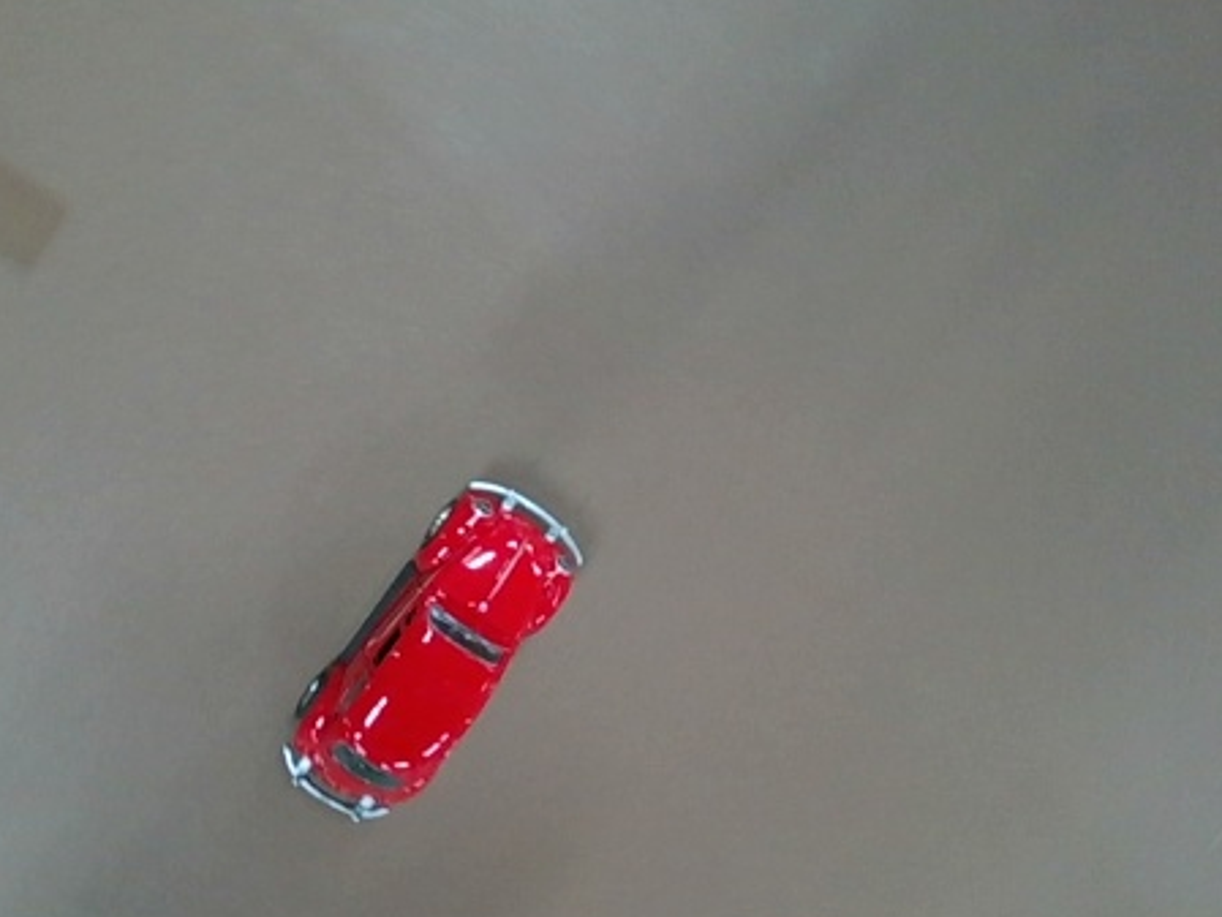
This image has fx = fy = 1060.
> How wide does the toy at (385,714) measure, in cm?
4.6cm
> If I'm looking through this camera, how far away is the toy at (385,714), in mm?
317mm
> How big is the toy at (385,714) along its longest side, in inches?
4.7in
